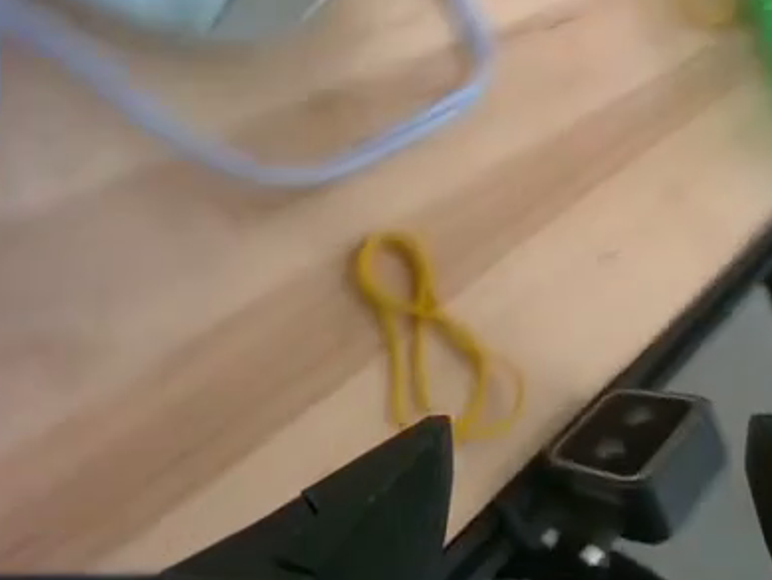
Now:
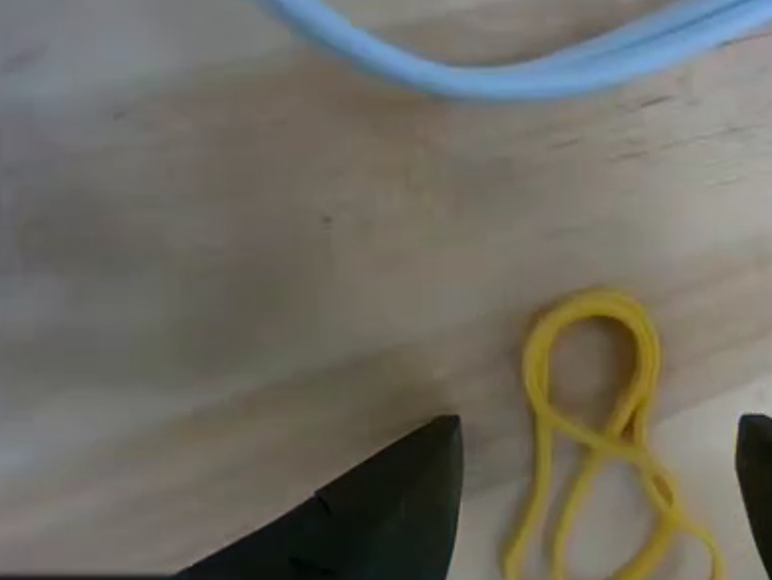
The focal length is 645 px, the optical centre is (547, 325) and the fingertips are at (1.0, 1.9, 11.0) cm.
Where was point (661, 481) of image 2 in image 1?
[463, 331]
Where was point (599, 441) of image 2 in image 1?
[418, 312]
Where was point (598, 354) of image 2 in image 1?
[395, 264]
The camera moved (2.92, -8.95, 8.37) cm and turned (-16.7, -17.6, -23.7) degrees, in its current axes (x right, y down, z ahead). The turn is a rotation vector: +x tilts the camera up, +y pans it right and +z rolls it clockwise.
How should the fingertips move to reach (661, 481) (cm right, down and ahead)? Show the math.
Match in image 1: (463, 331)
Lens distortion: small
With the camera's turn undone = (463, 331) rotated by (16.7, 17.6, 23.7) degrees = (705, 147)
Parallax in y = 147 - 481 = -334 px
Pixels from centre = 147 - 325 = -178 px
Depth = (focal length * move down - pixels from centre * move ahead) / parallax = (645 * (-8.95) - (-178) * 8.37) / (-334) = (-5772.75 - (-1489.86)) / (-334) = -4282.89 / (-334) = 12.8 cm
Right of the camera = (x - centre x) * depth / focal length = (661 - 547) * 12.8 / 645 = 2.3 cm
Down from the camera = (y - centre y) * depth / focal length = (481 - 325) * 12.8 / 645 = 3.1 cm
From the fingertips = (right, down, depth) - fingertips = (2.3, 3.1, 12.8) - (1.0, 1.9, 11.0) = (1.3, 1.2, 1.8) cm
If I closed now, would that point be between the fingertips? maybe
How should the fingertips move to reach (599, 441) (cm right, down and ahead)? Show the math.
Match in image 1: (418, 312)
Lens distortion: small
With the camera's turn undone = (418, 312) rotated by (16.7, 17.6, 23.7) degrees = (669, 110)
Parallax in y = 110 - 441 = -331 px
Pixels from centre = 110 - 325 = -215 px
Depth = (focal length * move down - pixels from centre * move ahead) / parallax = (645 * (-8.95) - (-215) * 8.37) / (-331) = (-5772.75 - (-1799.55)) / (-331) = -3973.2 / (-331) = 12.0 cm
Right of the camera = (x - centre x) * depth / focal length = (599 - 547) * 12.0 / 645 = 1.0 cm
Down from the camera = (y - centre y) * depth / focal length = (441 - 325) * 12.0 / 645 = 2.2 cm
From the fingertips = (right, down, depth) - fingertips = (1.0, 2.2, 12.0) - (1.0, 1.9, 11.0) = (0.0, 0.3, 1.0) cm
If I closed now, would that point be between the fingertips? maybe
